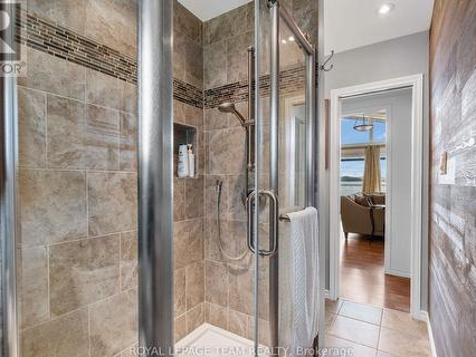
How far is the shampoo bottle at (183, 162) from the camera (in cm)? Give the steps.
Opposite edges: (182, 144), (183, 177)
True size ≈ 24.5 cm
Size in pixels = √((183 - 182)² + (177 - 144)²) = 33 px
Focal length ≈ 250 px
Depth = focal length · true size / size in pixels = 250 · 24.5 / 33 = 185.6 cm
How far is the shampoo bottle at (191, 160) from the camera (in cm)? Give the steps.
Opposite edges: (190, 144), (192, 177)
True size ≈ 24.8 cm
Size in pixels = √((192 - 190)² + (177 - 144)²) = 33 px
Depth = focal length · true size / size in pixels = 250 · 24.8 / 33 = 187.9 cm
